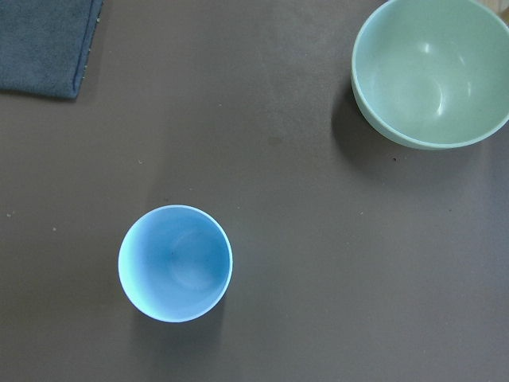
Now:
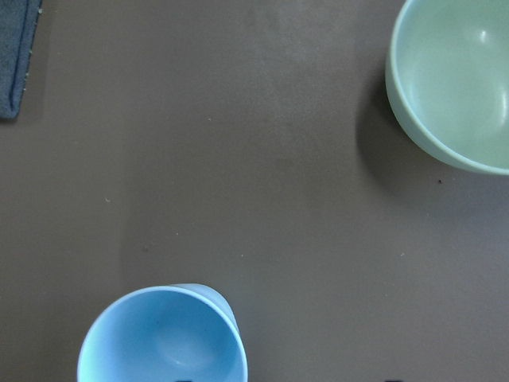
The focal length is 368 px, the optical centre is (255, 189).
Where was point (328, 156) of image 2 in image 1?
[308, 136]
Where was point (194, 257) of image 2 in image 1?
[202, 207]
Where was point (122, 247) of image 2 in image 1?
[149, 197]
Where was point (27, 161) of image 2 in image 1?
[82, 130]
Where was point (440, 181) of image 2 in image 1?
[394, 159]
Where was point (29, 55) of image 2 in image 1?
[88, 52]
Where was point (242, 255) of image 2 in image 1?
[238, 208]
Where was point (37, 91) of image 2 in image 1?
[93, 79]
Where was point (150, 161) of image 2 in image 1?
[174, 134]
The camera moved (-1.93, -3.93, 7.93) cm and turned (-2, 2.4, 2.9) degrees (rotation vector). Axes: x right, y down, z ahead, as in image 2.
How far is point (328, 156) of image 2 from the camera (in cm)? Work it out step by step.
Same point in image 1: (308, 136)
Lens distortion: small
Corrected for the turn = (308, 136) rotated by (2, -2.4, -2.9) degrees = (290, 121)
Shift in x = 290 - 328 = -38 px
Pixels from centre = 290 - 255 = 35 px
Depth = (focal length * move right - pixels from centre * move ahead) / shift = (368 * (-1.93) - 35 * 7.93) / (-38) = (-710.24 - 277.55) / (-38) = -987.79 / (-38) = 26.0 cm
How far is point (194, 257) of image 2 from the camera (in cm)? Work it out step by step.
Same point in image 1: (202, 207)
Lens distortion: small
Corrected for the turn = (202, 207) rotated by (2, -2.4, -2.9) degrees = (187, 197)
Shift in y = 197 - 257 = -60 px
Pixels from centre = 197 - 189 = 8 px
Depth = (focal length * move down - pixels from centre * move ahead) / shift = (368 * (-3.93) - 8 * 7.93) / (-60) = (-1446.24 - 63.44) / (-60) = -1509.68 / (-60) = 25.2 cm
